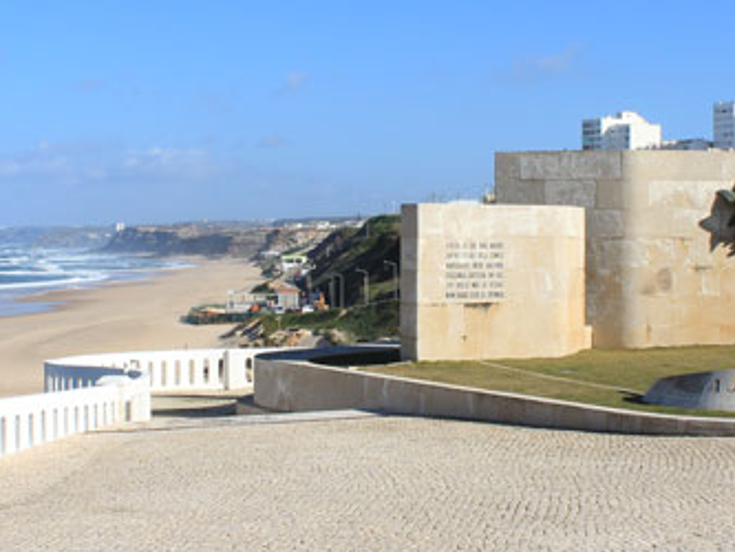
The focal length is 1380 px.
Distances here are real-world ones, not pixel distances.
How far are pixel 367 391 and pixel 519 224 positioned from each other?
3531 millimetres

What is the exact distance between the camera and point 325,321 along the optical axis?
162 ft

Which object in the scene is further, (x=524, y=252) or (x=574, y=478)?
(x=524, y=252)

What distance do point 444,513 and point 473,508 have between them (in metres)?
0.25

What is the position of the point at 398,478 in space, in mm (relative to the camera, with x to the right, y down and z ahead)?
(246, 1603, 10983)

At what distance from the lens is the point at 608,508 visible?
30.7 ft

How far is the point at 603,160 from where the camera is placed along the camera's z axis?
19.8 m

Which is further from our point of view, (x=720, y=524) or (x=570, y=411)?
(x=570, y=411)

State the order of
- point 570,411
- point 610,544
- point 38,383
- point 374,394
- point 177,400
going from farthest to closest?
point 38,383 > point 177,400 > point 374,394 > point 570,411 > point 610,544

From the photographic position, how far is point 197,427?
47.0 feet

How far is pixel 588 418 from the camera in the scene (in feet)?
44.2

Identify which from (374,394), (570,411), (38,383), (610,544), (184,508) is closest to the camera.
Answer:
(610,544)

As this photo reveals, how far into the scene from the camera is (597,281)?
19.8 m

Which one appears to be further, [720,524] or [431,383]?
[431,383]

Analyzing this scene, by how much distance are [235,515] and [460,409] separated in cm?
564

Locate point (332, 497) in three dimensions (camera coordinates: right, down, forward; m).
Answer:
(-0.26, 1.62, 10.11)

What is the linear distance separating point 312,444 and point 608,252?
26.3 ft

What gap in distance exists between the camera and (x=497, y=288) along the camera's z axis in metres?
18.2

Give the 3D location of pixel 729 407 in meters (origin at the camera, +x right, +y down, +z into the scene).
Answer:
(3.49, 1.27, 13.33)

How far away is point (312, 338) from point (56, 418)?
30065mm

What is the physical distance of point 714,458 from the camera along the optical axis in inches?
451

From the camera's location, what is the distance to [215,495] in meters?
10.3

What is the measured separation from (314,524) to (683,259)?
39.5ft
